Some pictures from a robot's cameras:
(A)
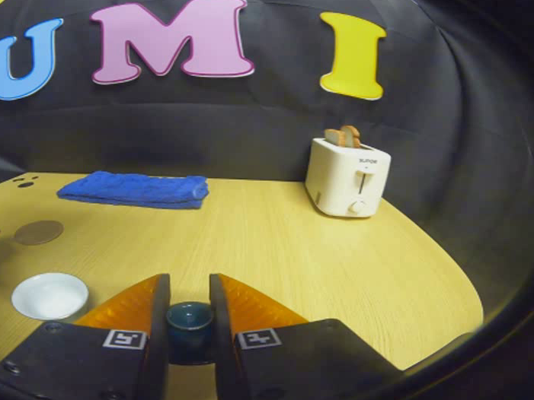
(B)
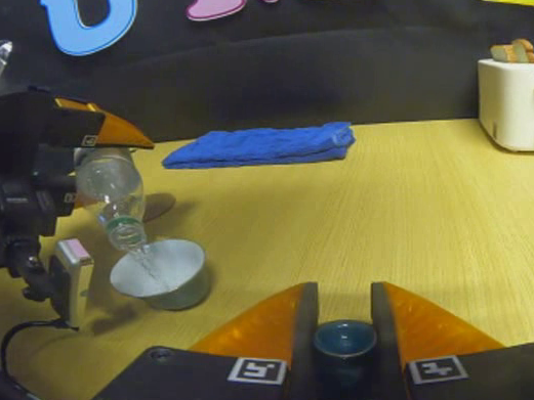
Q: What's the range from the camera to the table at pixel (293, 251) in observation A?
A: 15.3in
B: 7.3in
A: A
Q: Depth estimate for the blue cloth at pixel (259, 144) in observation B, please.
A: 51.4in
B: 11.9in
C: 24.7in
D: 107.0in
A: C
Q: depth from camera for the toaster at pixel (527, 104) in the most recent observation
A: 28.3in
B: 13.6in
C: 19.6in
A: B
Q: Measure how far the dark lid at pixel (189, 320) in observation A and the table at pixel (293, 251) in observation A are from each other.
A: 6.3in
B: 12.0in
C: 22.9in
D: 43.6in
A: B
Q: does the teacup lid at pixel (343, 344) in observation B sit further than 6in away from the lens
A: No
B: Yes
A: A
